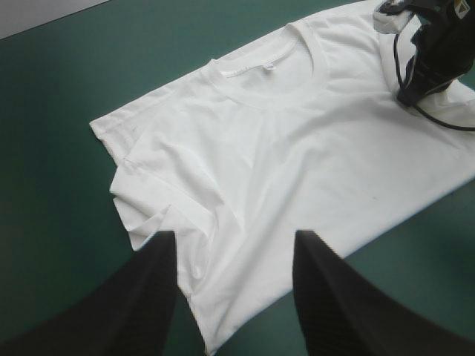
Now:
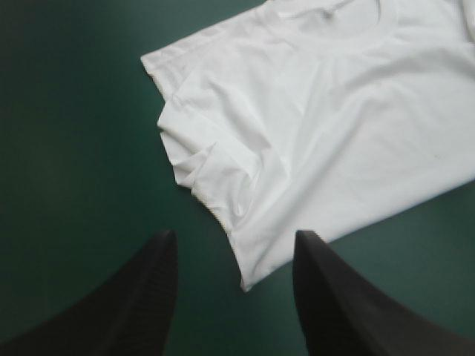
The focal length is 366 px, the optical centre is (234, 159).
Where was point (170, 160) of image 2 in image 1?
[125, 226]
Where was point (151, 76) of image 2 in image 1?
[101, 141]
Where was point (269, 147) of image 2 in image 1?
[222, 203]
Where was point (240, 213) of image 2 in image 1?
[199, 276]
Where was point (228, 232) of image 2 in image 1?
[187, 296]
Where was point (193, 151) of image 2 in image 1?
[148, 215]
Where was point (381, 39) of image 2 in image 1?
[315, 92]
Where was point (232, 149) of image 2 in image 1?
[187, 208]
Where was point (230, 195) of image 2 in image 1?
[188, 257]
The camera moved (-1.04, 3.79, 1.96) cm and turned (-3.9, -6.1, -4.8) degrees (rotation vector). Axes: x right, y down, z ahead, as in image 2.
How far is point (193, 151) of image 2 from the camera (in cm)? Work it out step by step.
Same point in image 1: (148, 215)
Lens distortion: small
Corrected for the turn = (148, 215) rotated by (3.9, 6.1, 4.8) degrees = (186, 183)
Parallax in y = 183 - 151 = 32 px
Pixels from centre = 183 - 159 = 24 px
Depth = (focal length * move down - pixels from centre * move ahead) / parallax = (366 * 3.79 - 24 * 1.96) / 32 = (1387.14 - 47.04) / 32 = 1340.1 / 32 = 41.9 cm
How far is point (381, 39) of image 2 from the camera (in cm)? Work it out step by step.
Same point in image 1: (315, 92)
Lens distortion: small
Corrected for the turn = (315, 92) rotated by (3.9, 6.1, 4.8) degrees = (365, 72)
Parallax in y = 72 - 39 = 33 px
Pixels from centre = 72 - 159 = -87 px
Depth = (focal length * move down - pixels from centre * move ahead) / parallax = (366 * 3.79 - (-87) * 1.96) / 33 = (1387.14 - (-170.52)) / 33 = 1557.66 / 33 = 47.2 cm
